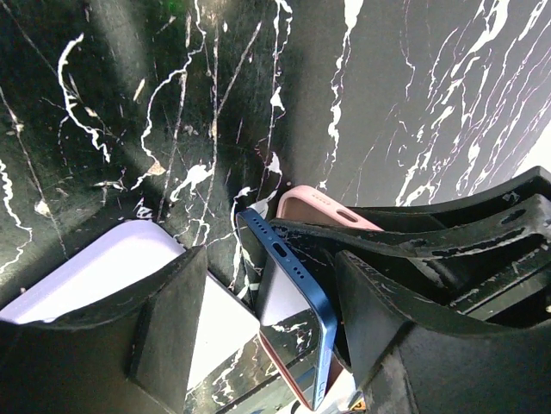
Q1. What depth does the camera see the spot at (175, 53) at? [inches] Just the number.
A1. 4.2

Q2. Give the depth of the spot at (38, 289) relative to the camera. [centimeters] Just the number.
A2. 12.5

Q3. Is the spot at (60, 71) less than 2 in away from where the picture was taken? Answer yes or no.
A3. No.

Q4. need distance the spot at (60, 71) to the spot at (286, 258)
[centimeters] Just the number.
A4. 10.4

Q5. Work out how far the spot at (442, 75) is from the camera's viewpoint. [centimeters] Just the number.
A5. 20.7

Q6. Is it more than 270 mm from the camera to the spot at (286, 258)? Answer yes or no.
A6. No.

